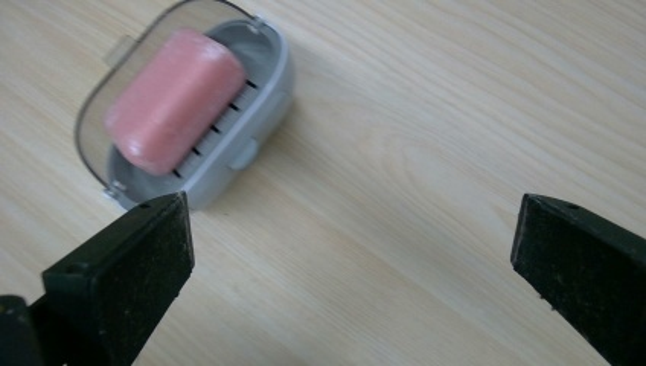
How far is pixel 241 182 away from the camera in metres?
0.225

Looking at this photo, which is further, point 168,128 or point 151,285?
point 168,128

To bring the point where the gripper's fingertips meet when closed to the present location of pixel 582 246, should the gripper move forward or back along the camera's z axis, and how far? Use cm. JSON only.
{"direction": "back", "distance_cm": 4.3}

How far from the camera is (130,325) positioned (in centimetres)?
6.5

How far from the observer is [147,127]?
0.577 feet

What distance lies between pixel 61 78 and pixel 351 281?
0.255 metres

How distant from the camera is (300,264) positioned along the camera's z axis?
0.217m

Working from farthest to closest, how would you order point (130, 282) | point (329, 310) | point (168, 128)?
point (329, 310) > point (168, 128) > point (130, 282)

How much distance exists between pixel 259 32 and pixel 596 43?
0.221 m

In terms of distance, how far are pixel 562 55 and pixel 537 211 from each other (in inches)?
7.79

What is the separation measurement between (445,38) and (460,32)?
0.011m

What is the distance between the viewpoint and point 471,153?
0.218 m

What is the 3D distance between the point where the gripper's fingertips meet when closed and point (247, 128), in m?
0.097

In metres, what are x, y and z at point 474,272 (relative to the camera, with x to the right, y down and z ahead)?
(0.097, 0.057, 0.210)

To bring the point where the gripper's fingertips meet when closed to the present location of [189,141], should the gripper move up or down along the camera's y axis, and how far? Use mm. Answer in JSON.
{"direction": "up", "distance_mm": 30}

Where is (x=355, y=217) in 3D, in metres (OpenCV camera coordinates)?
(0.022, 0.023, 0.218)

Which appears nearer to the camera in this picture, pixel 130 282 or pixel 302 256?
pixel 130 282

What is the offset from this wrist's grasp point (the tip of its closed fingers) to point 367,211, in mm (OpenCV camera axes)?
(21, 12, 106)

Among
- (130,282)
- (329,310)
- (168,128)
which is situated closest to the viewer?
(130,282)

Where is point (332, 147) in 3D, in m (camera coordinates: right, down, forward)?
(0.007, -0.024, 0.224)

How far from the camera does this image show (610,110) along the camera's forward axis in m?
0.215

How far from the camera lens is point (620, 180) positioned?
0.210m

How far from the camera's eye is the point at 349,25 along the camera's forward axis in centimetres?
23.2

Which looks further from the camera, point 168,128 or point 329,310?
point 329,310

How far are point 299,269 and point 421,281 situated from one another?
7.9 cm

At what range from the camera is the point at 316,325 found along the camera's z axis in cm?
21.2

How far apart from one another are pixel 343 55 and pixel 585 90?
0.162m
